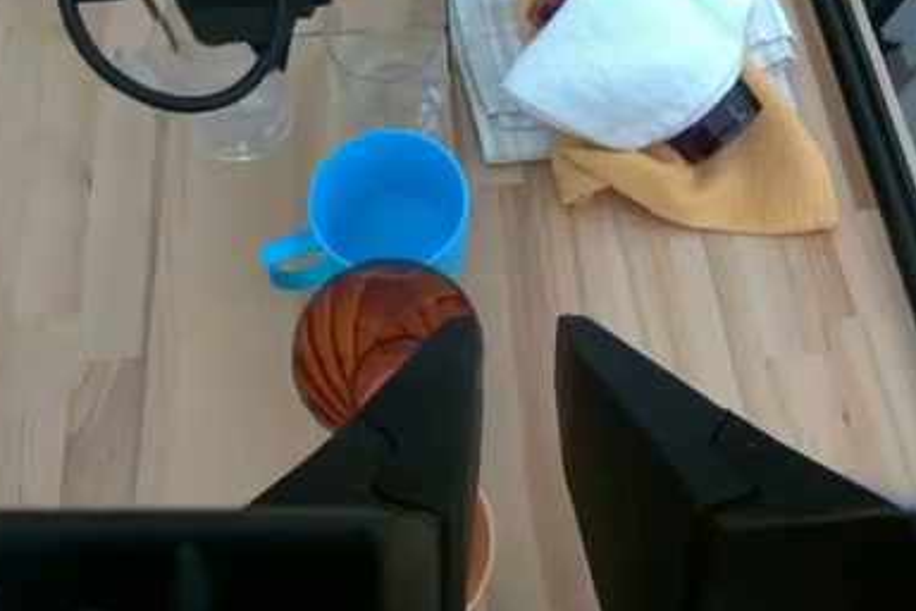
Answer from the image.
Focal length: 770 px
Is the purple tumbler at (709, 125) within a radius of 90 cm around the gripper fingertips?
yes

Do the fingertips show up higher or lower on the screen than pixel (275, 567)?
higher

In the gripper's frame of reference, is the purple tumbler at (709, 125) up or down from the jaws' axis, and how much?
down by 7.0 cm

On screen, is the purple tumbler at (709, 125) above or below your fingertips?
above

